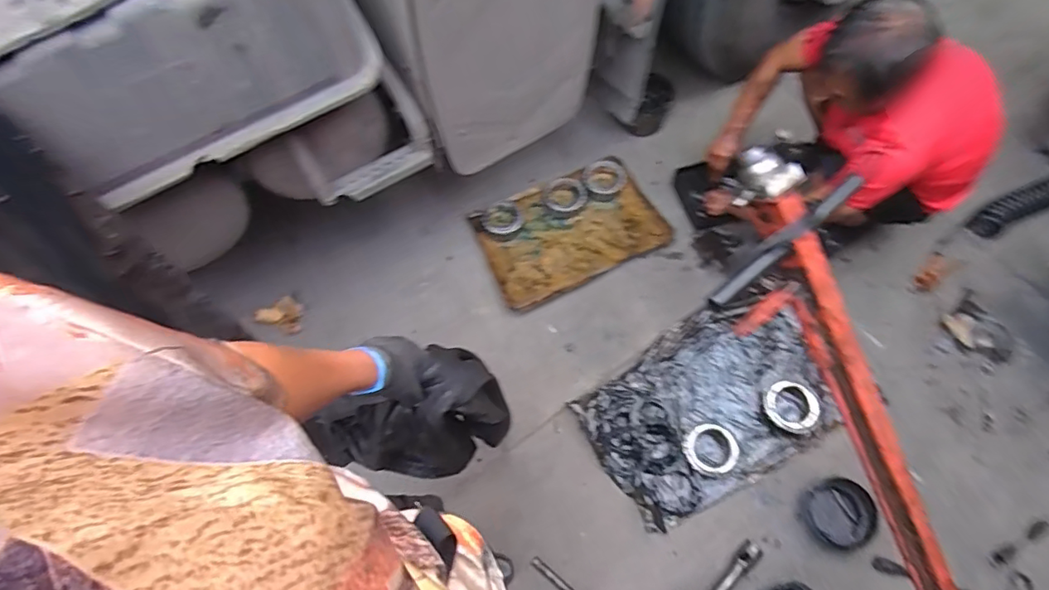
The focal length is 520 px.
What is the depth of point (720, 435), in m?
1.354
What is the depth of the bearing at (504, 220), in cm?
168.8
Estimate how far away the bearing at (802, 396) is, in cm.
139.9
